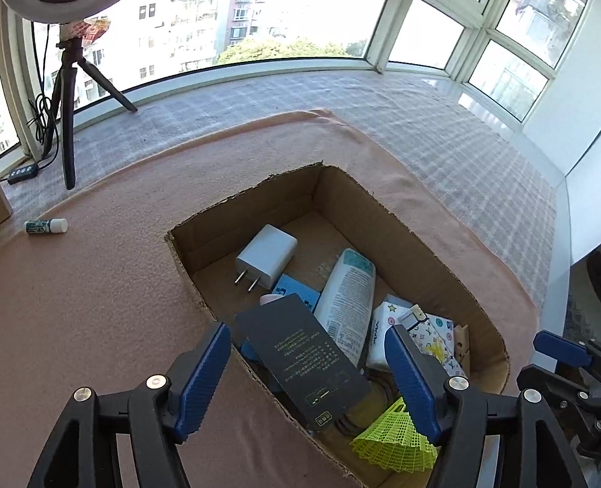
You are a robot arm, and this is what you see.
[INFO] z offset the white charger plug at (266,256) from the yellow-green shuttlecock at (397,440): 3.7in
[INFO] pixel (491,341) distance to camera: 7.5in
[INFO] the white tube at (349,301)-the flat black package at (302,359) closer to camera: the flat black package
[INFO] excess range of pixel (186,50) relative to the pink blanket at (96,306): 8.2in
